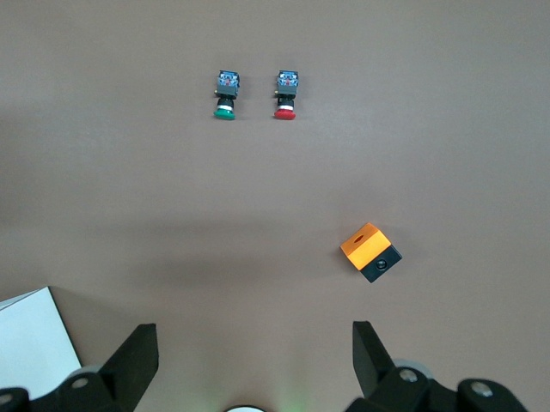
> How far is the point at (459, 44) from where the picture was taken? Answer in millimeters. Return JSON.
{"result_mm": 588}
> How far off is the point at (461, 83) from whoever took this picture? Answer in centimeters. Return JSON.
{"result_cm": 59.8}
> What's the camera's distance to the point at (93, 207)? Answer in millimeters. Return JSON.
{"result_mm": 642}
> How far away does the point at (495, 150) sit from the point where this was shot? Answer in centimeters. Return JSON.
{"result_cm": 61.4}
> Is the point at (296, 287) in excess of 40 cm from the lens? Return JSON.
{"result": true}
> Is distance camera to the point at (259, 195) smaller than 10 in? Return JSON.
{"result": false}
